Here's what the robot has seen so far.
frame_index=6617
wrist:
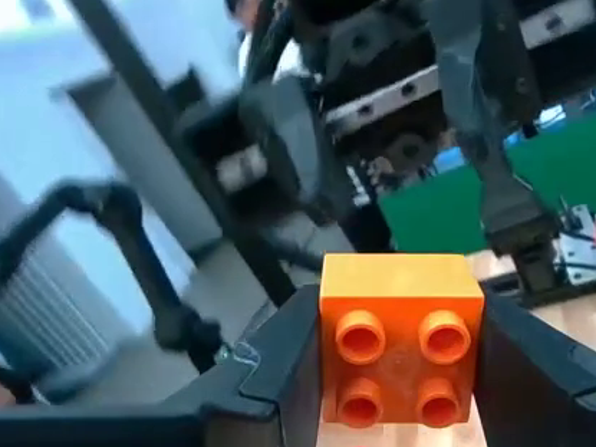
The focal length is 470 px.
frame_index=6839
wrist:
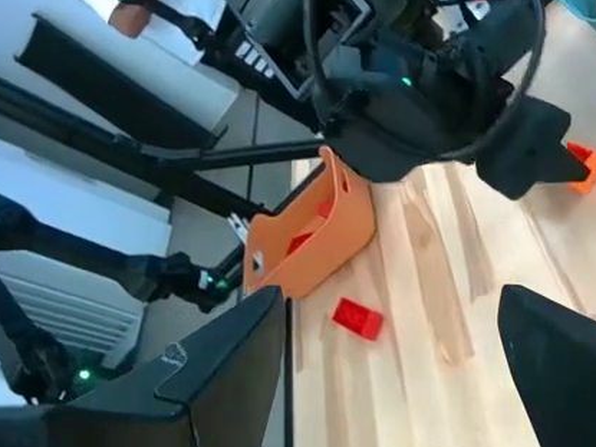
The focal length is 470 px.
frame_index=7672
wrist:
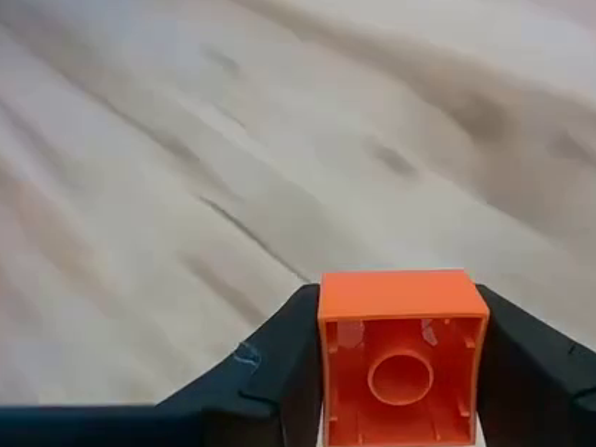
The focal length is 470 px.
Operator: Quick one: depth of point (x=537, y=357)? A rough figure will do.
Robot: 66 millimetres.
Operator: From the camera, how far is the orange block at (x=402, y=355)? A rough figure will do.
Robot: 89 millimetres.
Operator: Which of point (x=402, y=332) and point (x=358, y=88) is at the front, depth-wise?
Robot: Point (x=402, y=332).
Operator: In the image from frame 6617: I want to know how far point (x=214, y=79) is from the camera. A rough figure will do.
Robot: 4781 millimetres.
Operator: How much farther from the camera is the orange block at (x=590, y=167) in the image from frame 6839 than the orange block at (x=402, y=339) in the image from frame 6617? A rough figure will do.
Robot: 268 millimetres.
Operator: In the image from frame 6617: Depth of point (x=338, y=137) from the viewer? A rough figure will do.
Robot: 205 millimetres.
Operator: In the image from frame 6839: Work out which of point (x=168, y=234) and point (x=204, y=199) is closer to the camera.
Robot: Point (x=204, y=199).
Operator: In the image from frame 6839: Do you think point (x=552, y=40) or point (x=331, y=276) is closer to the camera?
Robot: Point (x=552, y=40).
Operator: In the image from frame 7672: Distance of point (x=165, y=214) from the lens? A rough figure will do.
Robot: 340 millimetres.
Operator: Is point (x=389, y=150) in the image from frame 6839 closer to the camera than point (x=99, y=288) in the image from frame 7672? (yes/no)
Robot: Yes.
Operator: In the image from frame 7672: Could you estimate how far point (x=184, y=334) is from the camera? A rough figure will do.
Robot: 321 millimetres.
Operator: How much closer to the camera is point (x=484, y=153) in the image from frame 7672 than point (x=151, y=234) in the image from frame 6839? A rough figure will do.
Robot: 4355 millimetres.
